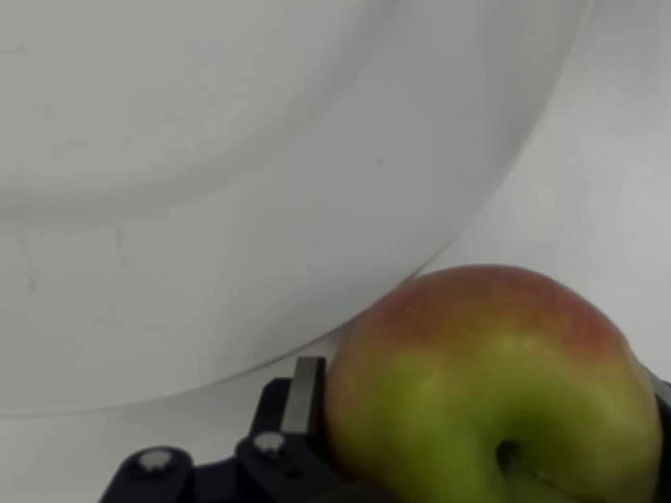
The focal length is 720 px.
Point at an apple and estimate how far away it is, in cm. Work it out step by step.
Pixel: (483, 402)
Edges: (327, 388), (658, 416)
Apparent size = √((658 − 327)² + (416 − 388)²) = 332 px
Physical size ≈ 6.2 cm
Distance from the camera = focal length × physical size ÷ apparent size = 720 × 6.2 ÷ 332 = 13.4 cm
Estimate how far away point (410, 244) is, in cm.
19.4
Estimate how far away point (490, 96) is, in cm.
19.2
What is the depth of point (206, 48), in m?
0.176
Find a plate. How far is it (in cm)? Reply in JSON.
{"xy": [39, 321], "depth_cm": 17.5}
